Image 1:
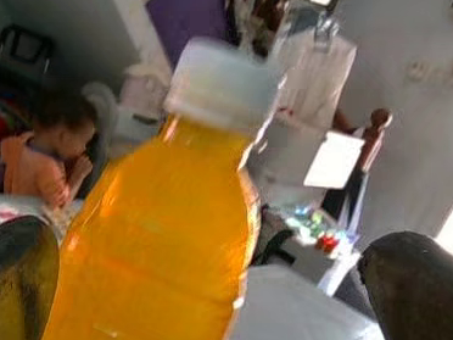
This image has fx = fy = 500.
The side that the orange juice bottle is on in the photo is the left.
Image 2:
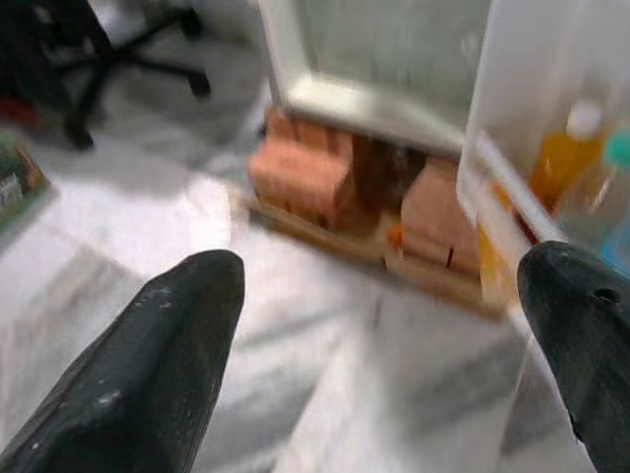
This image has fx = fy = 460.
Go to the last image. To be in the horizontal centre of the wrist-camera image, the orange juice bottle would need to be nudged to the left.
